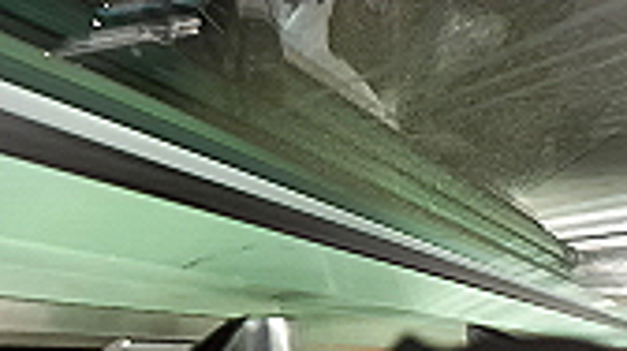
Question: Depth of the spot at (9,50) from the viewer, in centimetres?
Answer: 18.1

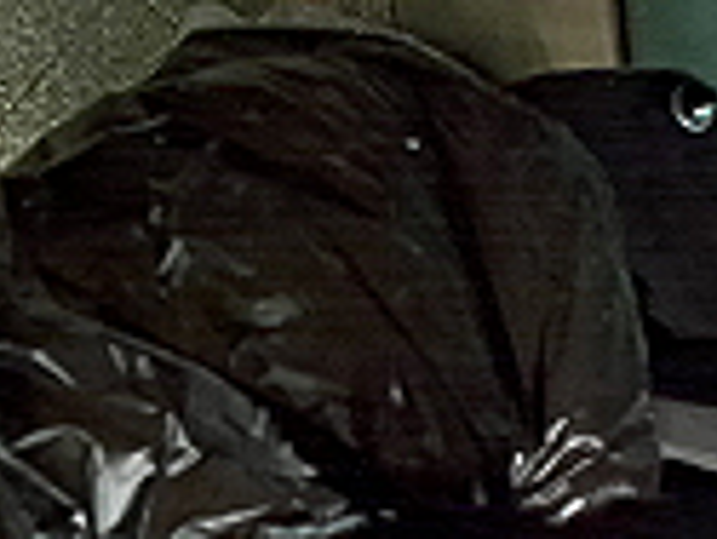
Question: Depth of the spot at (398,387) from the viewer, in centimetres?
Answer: 12.8

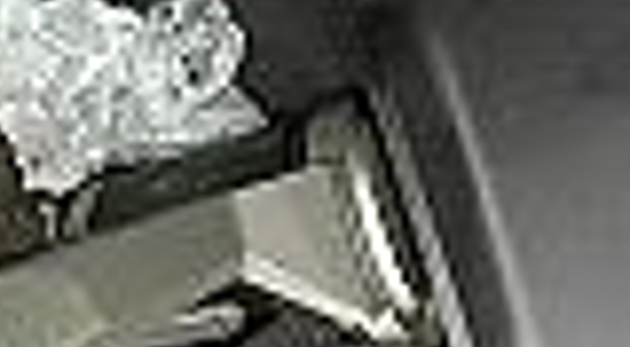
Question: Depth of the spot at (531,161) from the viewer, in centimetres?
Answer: 40.0

